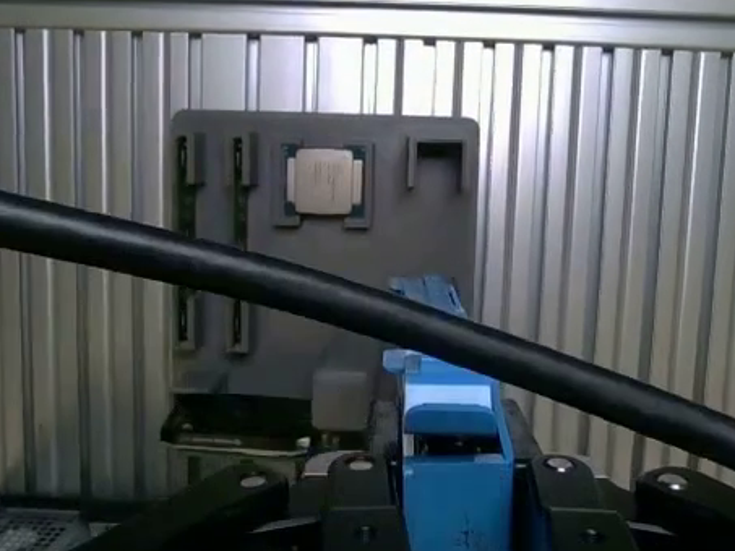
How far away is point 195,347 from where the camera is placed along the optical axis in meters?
0.436

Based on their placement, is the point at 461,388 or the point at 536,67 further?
the point at 536,67

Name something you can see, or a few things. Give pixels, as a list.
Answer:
- black cable (364,310)

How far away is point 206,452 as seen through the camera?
0.386 meters

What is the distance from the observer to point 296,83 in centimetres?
42.7

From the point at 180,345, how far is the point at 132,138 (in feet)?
0.478

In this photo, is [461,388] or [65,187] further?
[65,187]

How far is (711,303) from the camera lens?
0.437m

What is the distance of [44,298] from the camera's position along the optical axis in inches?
18.05

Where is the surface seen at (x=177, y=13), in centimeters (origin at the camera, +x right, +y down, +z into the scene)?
(-12.7, -17.6, 42.5)

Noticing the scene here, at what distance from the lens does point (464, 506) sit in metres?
0.116

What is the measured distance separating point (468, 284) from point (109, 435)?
0.913 feet

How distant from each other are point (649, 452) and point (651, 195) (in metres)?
0.184

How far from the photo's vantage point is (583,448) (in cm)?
45.5

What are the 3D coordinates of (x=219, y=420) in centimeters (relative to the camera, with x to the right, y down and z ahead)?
(-9.0, 8.8, 39.8)

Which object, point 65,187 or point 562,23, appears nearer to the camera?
point 562,23

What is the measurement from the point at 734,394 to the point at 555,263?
160 millimetres

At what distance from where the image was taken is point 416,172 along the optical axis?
0.421 metres
